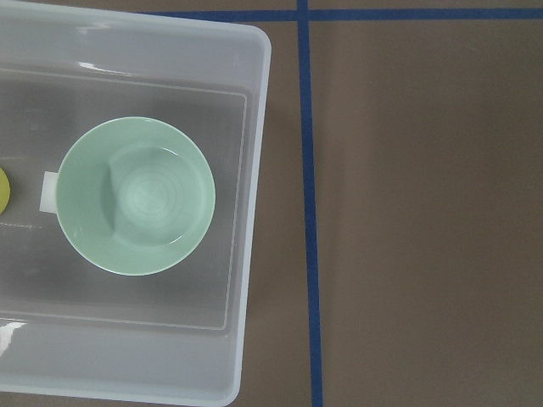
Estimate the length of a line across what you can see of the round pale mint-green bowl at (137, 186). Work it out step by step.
Real span ≈ 12.0 cm
Edge pixels: (135, 117), (135, 275)
Span in pixels = 275 - 117 = 158 px
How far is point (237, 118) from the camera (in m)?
0.347
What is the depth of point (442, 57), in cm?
35.6
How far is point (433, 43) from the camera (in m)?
0.356
